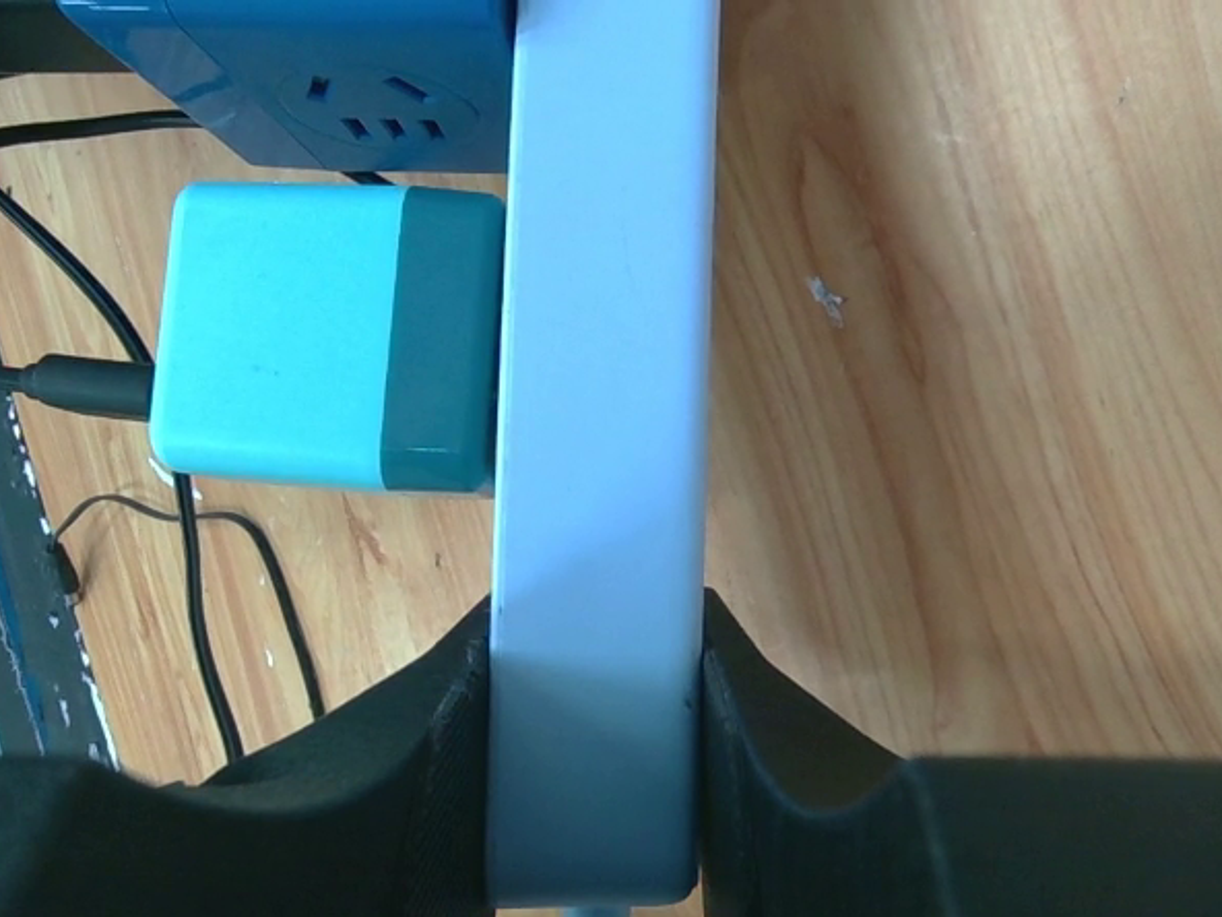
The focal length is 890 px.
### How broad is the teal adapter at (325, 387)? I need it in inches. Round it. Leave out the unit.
2

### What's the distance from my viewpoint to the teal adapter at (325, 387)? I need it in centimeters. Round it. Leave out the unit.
11

